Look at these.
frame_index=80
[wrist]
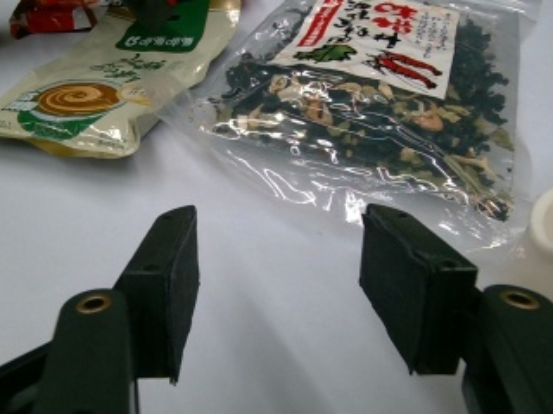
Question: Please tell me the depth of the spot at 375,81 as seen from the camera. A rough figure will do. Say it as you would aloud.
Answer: eight inches

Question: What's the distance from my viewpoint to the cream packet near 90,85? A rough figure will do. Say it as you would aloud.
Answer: nine inches

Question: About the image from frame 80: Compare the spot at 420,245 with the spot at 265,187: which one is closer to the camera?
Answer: the spot at 420,245

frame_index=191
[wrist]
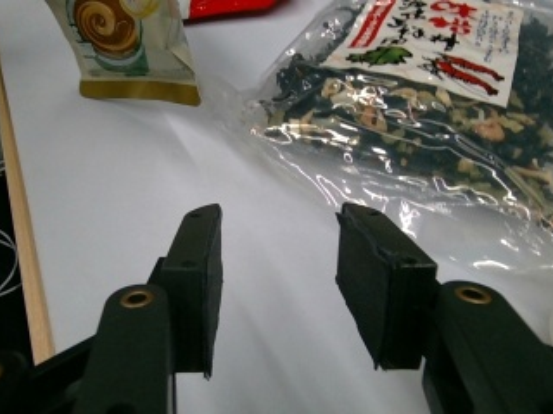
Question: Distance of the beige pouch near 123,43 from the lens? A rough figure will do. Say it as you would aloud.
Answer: nine inches

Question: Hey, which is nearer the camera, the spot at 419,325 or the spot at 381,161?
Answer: the spot at 419,325

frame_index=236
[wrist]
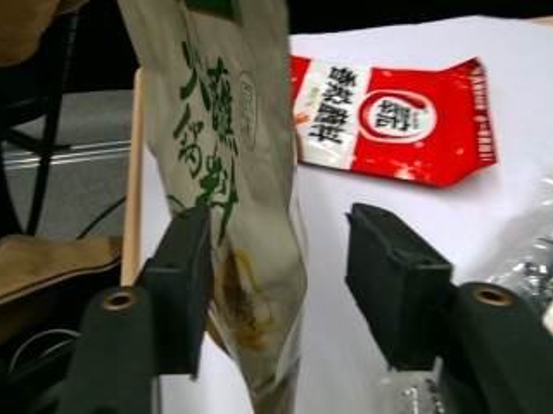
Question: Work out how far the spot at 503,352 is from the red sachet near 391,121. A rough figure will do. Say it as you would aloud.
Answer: eleven inches

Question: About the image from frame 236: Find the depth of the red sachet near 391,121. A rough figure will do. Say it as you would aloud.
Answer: thirteen inches

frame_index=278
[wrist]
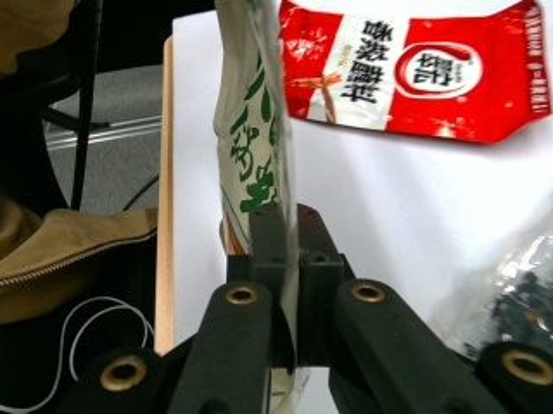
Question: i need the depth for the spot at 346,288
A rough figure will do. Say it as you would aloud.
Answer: three inches

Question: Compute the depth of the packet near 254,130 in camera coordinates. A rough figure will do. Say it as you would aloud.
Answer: four inches

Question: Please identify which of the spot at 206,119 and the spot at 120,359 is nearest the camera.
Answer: the spot at 120,359

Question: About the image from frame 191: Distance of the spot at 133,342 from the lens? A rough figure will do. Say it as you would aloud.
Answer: two inches

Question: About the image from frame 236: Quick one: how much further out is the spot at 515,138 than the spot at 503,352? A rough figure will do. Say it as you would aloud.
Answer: eleven inches

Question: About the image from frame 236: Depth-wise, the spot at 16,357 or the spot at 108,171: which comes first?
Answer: the spot at 16,357

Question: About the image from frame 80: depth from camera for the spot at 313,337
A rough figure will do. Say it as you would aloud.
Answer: six inches

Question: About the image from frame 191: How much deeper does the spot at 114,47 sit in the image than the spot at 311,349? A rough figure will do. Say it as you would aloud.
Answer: three inches

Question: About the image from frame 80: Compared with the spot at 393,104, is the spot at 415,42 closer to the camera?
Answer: no

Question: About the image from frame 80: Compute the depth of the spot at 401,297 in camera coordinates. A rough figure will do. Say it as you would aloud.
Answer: three inches

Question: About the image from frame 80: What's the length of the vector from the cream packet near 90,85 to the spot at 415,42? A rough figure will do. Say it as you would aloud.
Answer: eight inches

